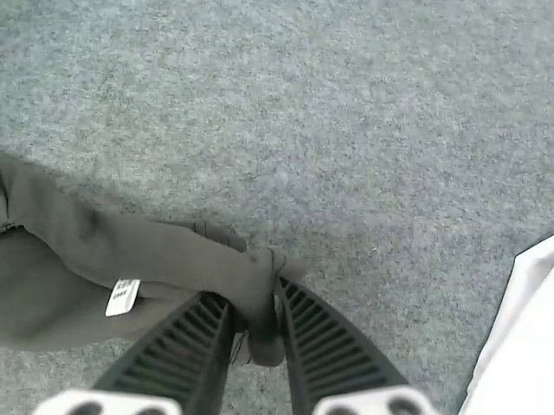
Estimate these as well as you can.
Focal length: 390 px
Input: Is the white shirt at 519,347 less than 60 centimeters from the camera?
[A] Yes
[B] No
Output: A
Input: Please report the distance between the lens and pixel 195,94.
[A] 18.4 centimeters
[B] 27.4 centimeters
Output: B
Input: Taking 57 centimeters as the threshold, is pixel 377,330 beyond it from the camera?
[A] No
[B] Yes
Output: A
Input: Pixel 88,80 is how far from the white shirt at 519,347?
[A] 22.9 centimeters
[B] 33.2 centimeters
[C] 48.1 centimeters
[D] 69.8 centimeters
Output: B
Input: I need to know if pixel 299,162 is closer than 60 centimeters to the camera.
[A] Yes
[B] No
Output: A
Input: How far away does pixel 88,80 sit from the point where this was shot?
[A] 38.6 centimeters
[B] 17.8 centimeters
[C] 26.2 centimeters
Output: C
